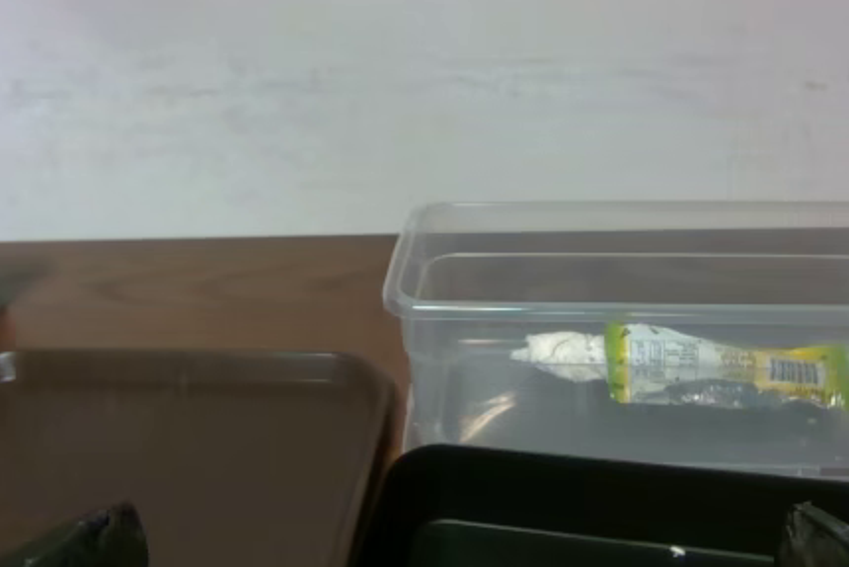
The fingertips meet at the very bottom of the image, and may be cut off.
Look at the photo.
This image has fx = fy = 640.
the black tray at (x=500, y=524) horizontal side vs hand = right
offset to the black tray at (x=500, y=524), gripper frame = right 0.022 m, down 0.143 m and forward 0.168 m
